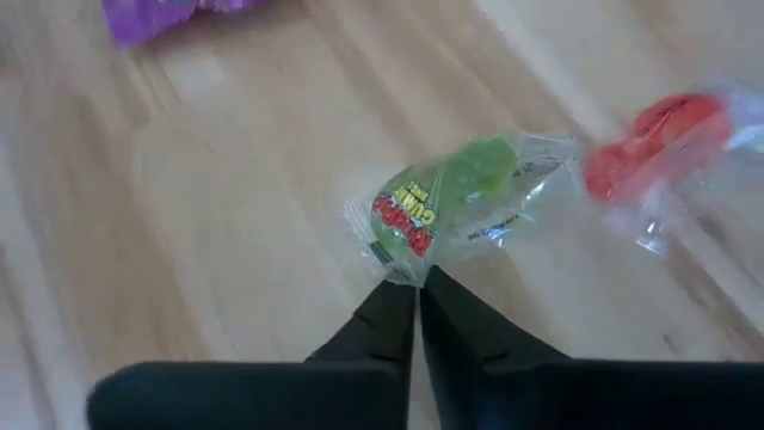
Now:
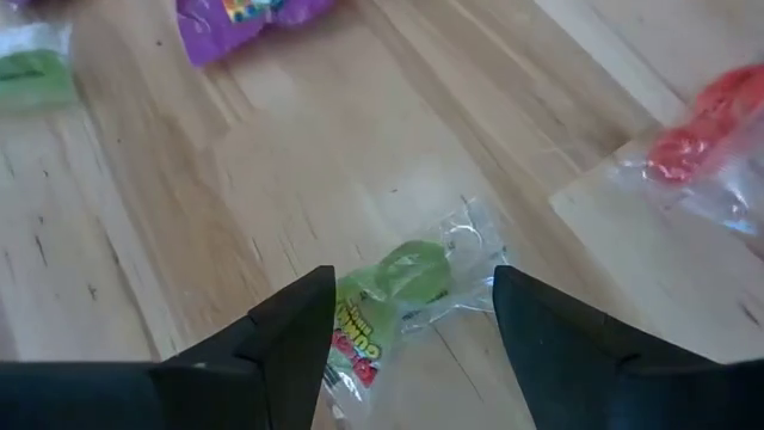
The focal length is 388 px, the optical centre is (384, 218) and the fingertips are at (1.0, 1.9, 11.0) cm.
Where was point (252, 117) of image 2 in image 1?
[178, 108]
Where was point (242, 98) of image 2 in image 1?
[169, 86]
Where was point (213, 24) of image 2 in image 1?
[139, 2]
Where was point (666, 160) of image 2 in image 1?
[596, 176]
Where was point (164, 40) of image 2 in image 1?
[85, 14]
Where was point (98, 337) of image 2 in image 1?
out of view
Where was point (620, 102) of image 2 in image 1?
[556, 116]
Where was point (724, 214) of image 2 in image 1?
[640, 232]
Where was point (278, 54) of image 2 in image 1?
[212, 42]
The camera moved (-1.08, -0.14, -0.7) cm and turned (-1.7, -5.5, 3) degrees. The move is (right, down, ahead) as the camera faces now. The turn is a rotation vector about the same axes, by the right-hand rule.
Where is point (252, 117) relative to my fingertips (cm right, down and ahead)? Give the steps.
In image 1: (178, 108)
Lens distortion: small
With the camera's turn undone = (178, 108) rotated by (1.7, 5.5, -3) degrees = (217, 110)
Shift in x = 217 - 252 = -35 px
Pixels from centre = 217 - 384 = -167 px
Depth = (focal length * move right - pixels from centre * move ahead) / shift = (388 * (-1.08) - (-167) * (-0.7)) / (-35) = (-419.04 - 116.9) / (-35) = -535.94 / (-35) = 15.3 cm
Right of the camera = (x - centre x) * depth / focal length = (252 - 384) * 15.3 / 388 = -5.2 cm
Down from the camera = (y - centre y) * depth / focal length = (117 - 218) * 15.3 / 388 = -4.0 cm
Offset = (right, down, depth) - fingertips = (-5.2, -4.0, 15.3) - (1.0, 1.9, 11.0) = (-6.2, -5.9, 4.3) cm
Between the fingers? no
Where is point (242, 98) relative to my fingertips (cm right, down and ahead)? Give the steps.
In image 1: (169, 86)
Lens distortion: small
With the camera's turn undone = (169, 86) rotated by (1.7, 5.5, -3) degrees = (207, 90)
Shift in x = 207 - 242 = -35 px
Pixels from centre = 207 - 384 = -177 px
Depth = (focal length * move right - pixels from centre * move ahead) / shift = (388 * (-1.08) - (-177) * (-0.7)) / (-35) = (-419.04 - 123.9) / (-35) = -542.94 / (-35) = 15.5 cm
Right of the camera = (x - centre x) * depth / focal length = (242 - 384) * 15.5 / 388 = -5.7 cm
Down from the camera = (y - centre y) * depth / focal length = (98 - 218) * 15.5 / 388 = -4.8 cm
Offset = (right, down, depth) - fingertips = (-5.7, -4.8, 15.5) - (1.0, 1.9, 11.0) = (-6.7, -6.7, 4.5) cm
Between the fingers? no
